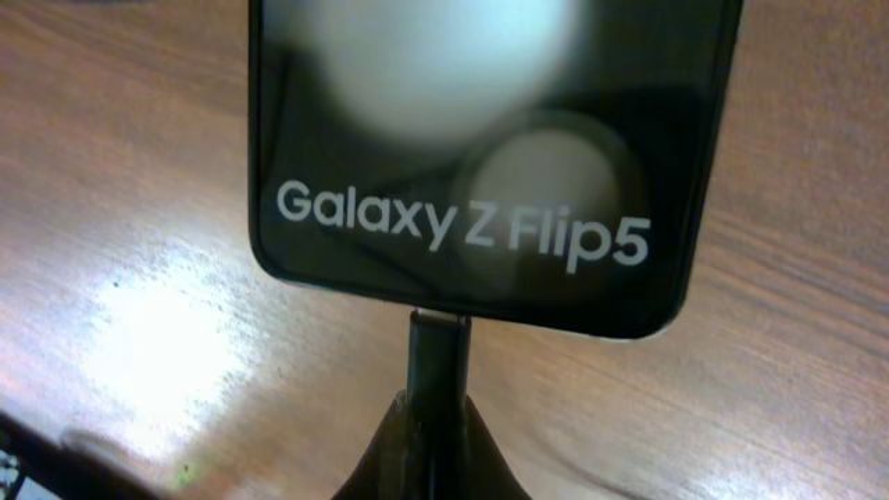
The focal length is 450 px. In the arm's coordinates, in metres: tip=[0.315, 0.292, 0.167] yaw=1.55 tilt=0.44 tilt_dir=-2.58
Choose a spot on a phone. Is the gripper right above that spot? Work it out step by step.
Phone: at (482, 131)
Where the gripper would land: (517, 289)
Offset right in the picture ≈ 0.013 m (measured parallel to the ground, though from here the point appears left of the landing spot)
Offset up in the picture ≈ 0.054 m
Picture right, in the arm's axes = (cos(yaw), sin(yaw)) = (cos(1.55), sin(1.55)) = (0.021, 1.000)
Picture up, in the arm's axes = (-sin(yaw), cos(yaw)) = (-1.000, 0.021)
Move = offset right × picture right + offset up × picture up = 0.013 × (0.021, 1.000) + 0.054 × (-1.000, 0.021) = (-0.054, 0.014) m
Target = tip + move = (0.315, 0.292) + (-0.054, 0.014) = (0.261, 0.306) m
Distance to move = √((-0.054)² + 0.014²) = 0.056 m
Lined up (within 0.02 m)? 0.056 ≥ 0.02, so no
